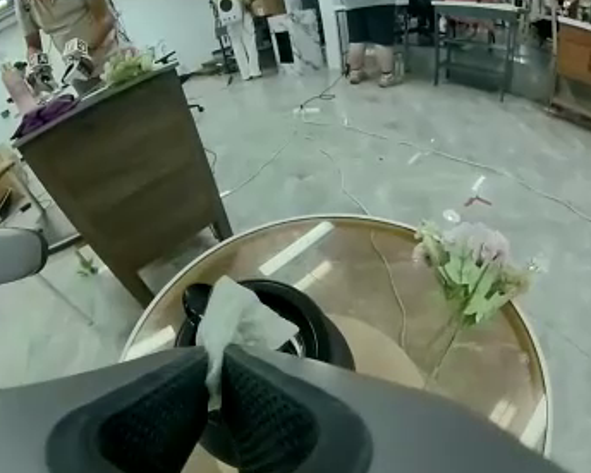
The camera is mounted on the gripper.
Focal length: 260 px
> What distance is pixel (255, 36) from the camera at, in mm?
About 2902 millimetres from the camera.
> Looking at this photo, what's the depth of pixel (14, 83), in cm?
35.9 centimetres.
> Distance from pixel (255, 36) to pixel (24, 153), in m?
Roughly 3.546 metres.
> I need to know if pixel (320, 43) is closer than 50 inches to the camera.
no
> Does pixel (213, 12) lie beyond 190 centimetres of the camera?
yes
